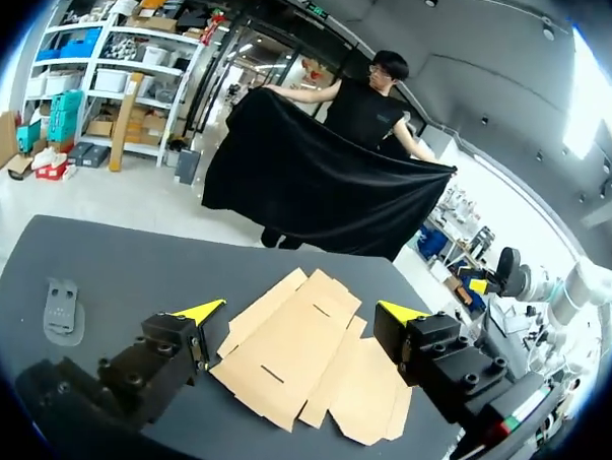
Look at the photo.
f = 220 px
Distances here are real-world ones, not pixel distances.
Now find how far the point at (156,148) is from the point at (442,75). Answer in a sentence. A straight line from the point at (442,75) to the point at (156,148) would be 4.78 metres long.
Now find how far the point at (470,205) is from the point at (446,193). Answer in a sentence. A straight line from the point at (446,193) to the point at (470,205) would be 0.68 metres long.
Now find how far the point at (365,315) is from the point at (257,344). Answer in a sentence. A straight line from the point at (257,344) to the point at (365,315) would be 0.30 metres long.
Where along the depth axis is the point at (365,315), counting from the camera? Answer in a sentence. From the viewpoint of this photo, the point at (365,315) is 0.49 metres away.
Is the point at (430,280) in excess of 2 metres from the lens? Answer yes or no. Yes.
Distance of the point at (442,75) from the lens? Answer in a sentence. The camera is separated from the point at (442,75) by 2.66 metres.
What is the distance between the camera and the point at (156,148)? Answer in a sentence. The point at (156,148) has a depth from the camera of 1.79 metres.
